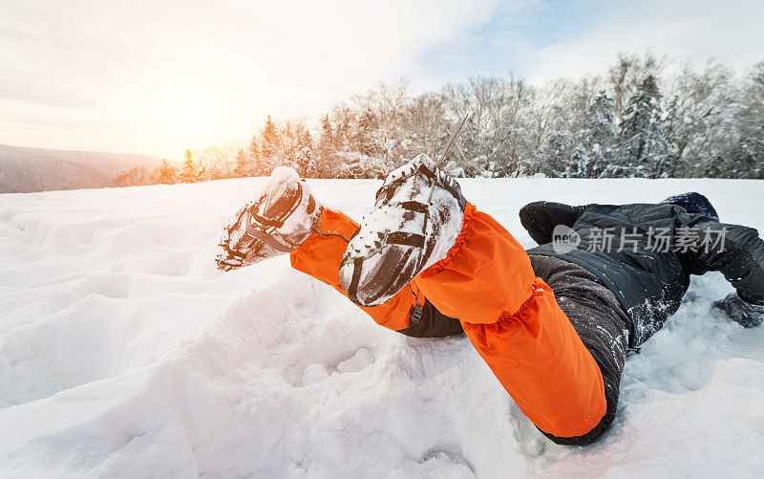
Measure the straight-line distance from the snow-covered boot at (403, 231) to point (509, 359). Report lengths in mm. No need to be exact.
about 331 mm

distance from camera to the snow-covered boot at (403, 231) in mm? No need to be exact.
about 672 mm

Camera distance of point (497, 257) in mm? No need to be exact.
about 719 mm

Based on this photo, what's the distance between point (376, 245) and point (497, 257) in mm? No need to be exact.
about 220 mm

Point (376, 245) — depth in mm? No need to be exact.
about 684 mm

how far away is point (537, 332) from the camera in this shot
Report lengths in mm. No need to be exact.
about 745 mm

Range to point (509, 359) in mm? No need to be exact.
about 761 mm

